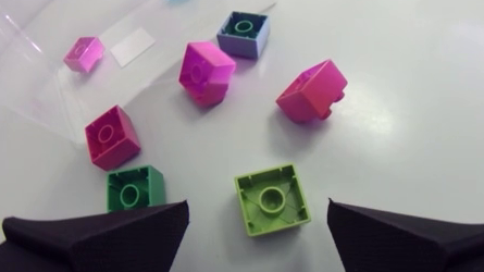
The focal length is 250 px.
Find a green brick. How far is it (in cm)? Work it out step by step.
Position in the image: (269, 188)
Endpoints: (265, 171), (279, 230)
Size in the image = √((279 - 265)² + (230 - 171)²) = 61 px
Actual size ≈ 3.1 cm
Distance from the camera = focal length · actual size / size in the image = 250 · 3.1 / 61 = 12.7 cm
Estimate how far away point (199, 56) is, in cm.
14.4
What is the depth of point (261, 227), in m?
0.119
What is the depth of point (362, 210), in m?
0.088
